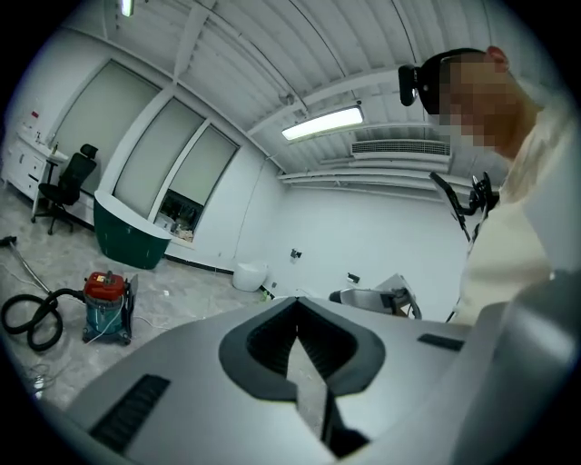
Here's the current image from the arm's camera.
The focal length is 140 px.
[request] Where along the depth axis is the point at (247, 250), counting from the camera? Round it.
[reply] 118 in
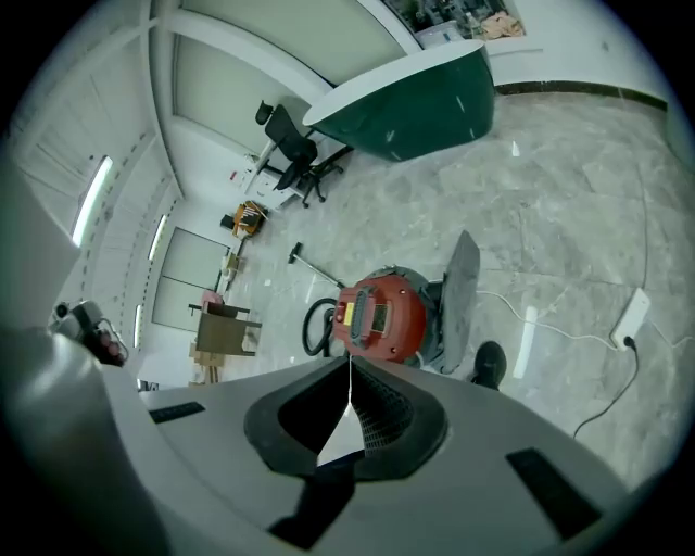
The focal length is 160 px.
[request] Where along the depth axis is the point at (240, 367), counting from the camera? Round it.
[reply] 89 in
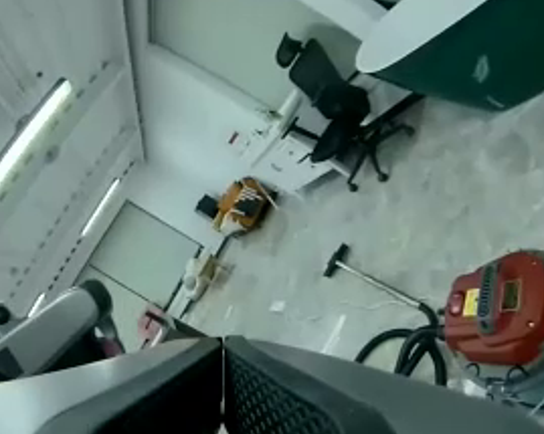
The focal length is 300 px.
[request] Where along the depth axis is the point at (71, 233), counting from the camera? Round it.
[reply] 177 in
